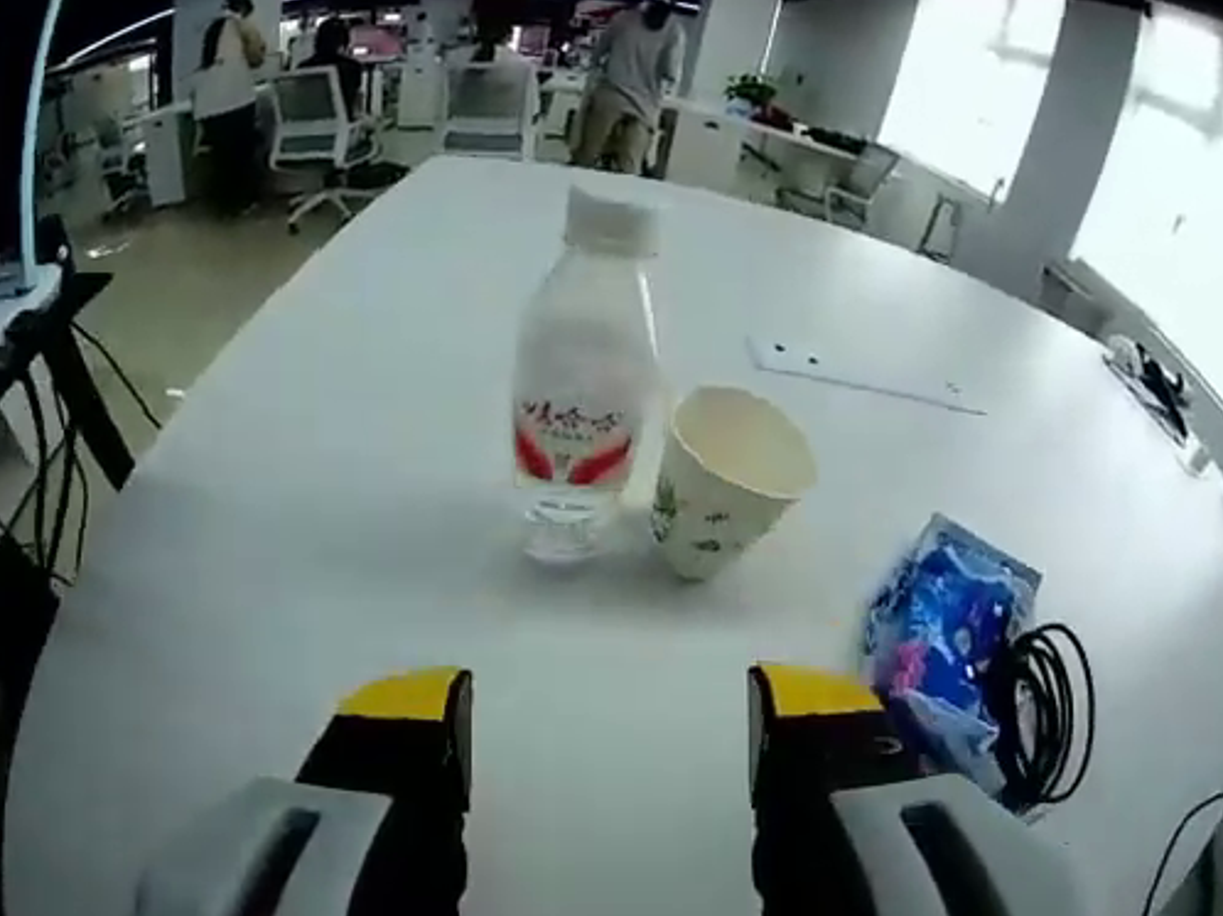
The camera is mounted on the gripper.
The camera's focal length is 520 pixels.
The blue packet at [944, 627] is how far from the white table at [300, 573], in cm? 33.9 cm
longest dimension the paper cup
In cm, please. 8.8 cm
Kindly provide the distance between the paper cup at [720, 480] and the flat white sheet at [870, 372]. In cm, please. 35.4 cm
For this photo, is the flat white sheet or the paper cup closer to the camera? The paper cup
